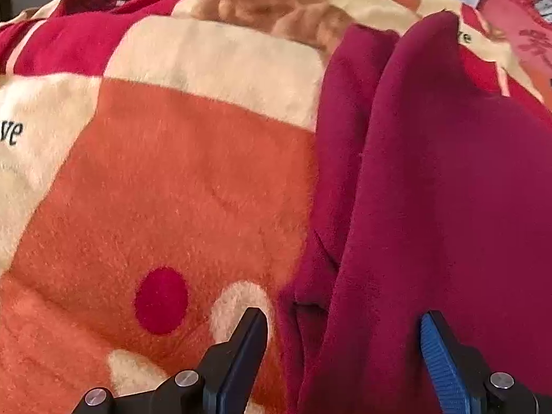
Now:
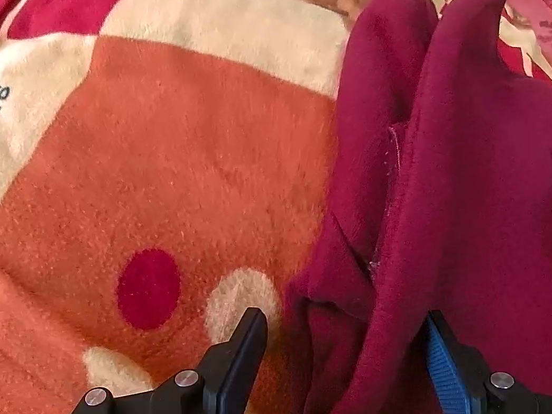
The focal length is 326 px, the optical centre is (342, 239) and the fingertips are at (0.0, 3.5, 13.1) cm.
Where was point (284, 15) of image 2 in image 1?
[268, 55]
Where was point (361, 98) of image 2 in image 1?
[335, 130]
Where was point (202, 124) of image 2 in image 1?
[200, 159]
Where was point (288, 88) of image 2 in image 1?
[273, 124]
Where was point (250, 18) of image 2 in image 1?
[238, 60]
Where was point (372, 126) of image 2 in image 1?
[345, 154]
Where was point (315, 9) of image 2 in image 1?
[296, 47]
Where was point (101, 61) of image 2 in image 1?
[107, 102]
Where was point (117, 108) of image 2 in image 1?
[125, 146]
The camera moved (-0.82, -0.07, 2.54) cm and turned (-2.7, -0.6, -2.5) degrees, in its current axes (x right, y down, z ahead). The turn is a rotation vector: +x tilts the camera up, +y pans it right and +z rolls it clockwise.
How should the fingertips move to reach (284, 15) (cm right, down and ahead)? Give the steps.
In image 1: (268, 55)
Lens distortion: too large to triangulate
Estimated depth: about 15.2 cm
Right of the camera: about -3.3 cm
Down from the camera: about -12.8 cm
From the fingertips = (right, down, depth) - fingertips = (-3.3, -12.8, 15.2) - (0.0, 3.5, 13.1) = (-3.3, -16.3, 2.1) cm
Would closing now pinch that exact spot? no
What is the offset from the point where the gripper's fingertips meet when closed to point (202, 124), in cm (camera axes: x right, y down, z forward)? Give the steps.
In image 1: (200, 159)
Lens distortion: too large to triangulate
Estimated depth: about 13.7 cm
Right of the camera: about -6.6 cm
Down from the camera: about -5.4 cm
From the fingertips = (right, down, depth) - fingertips = (-6.6, -5.4, 13.7) - (0.0, 3.5, 13.1) = (-6.6, -8.9, 0.6) cm
Would closing now pinch that exact spot? no
